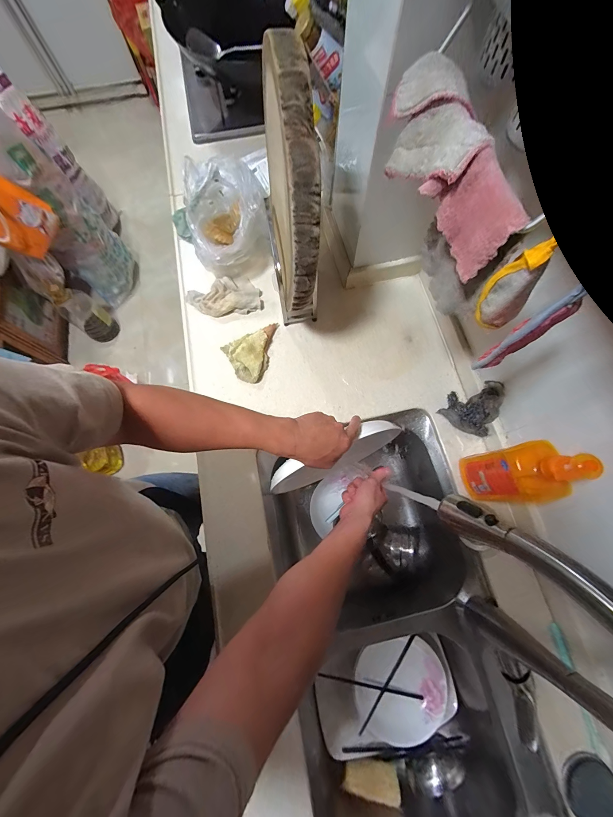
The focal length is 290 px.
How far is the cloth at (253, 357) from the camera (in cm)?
65.8
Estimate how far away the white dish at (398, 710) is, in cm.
60.7
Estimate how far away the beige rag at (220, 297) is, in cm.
70.5
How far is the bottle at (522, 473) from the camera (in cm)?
46.8
